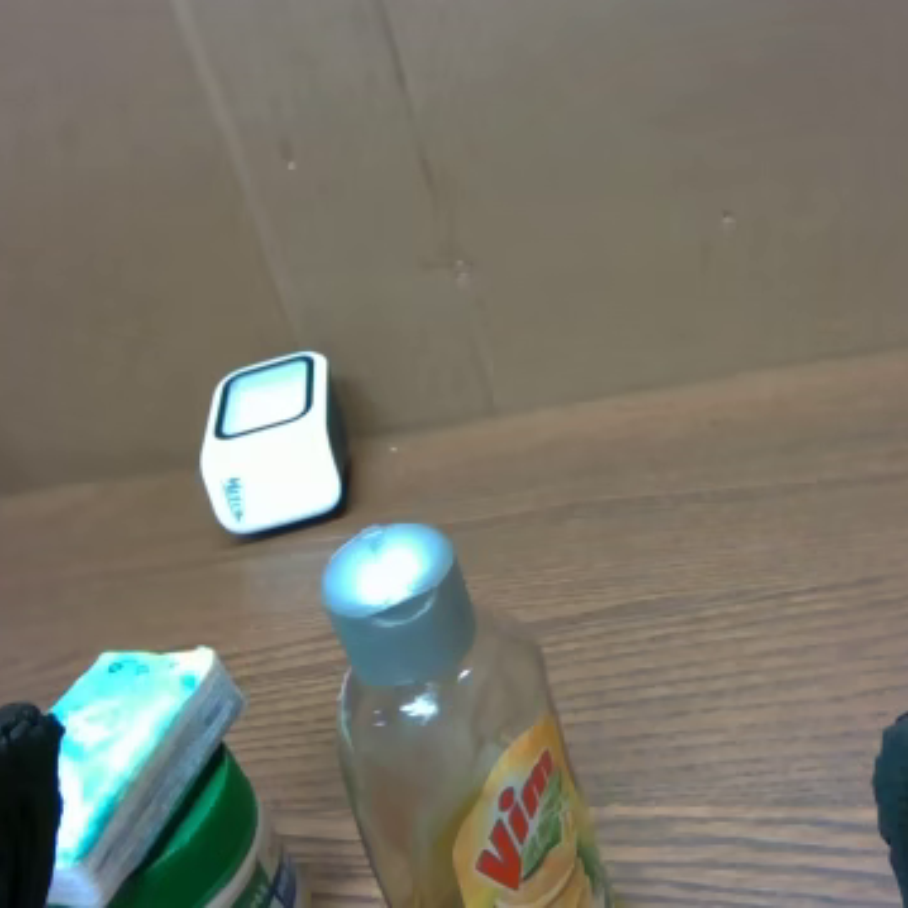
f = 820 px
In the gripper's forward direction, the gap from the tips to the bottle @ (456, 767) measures 6.7cm.
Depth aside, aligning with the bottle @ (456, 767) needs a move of 0.7cm left and 7.2cm down.
